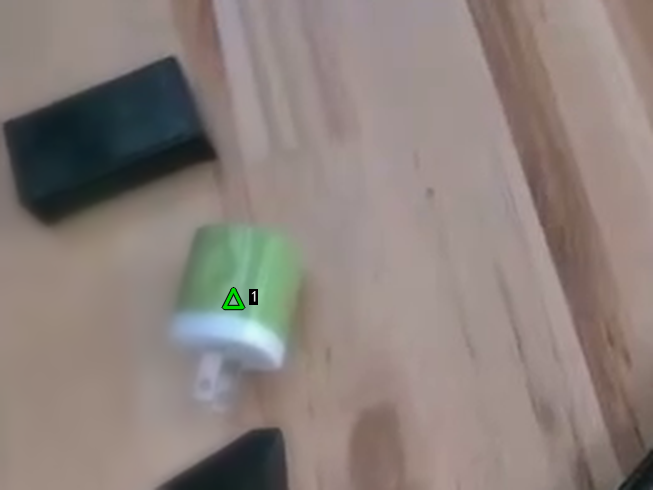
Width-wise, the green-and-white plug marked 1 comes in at 3 cm.
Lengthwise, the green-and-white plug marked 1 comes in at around 5 cm.
